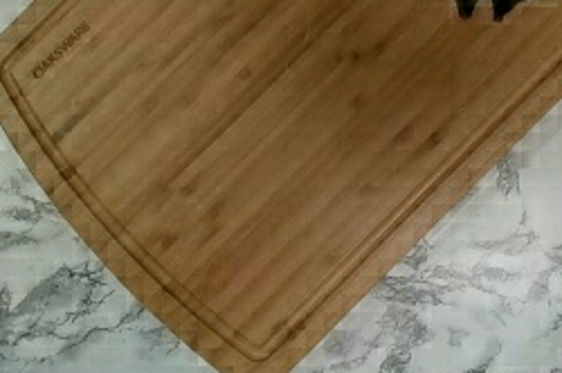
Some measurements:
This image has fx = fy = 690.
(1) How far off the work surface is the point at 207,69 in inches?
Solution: 0.6
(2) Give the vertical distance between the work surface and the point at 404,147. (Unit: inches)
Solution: 0.6
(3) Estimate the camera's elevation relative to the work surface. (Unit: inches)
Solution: 17.5
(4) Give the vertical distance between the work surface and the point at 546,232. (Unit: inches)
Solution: 0.0
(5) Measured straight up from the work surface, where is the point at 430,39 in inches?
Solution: 0.6
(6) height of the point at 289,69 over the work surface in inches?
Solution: 0.6
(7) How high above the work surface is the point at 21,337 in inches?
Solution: 0.0
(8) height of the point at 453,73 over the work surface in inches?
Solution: 0.6
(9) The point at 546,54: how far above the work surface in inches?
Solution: 0.7
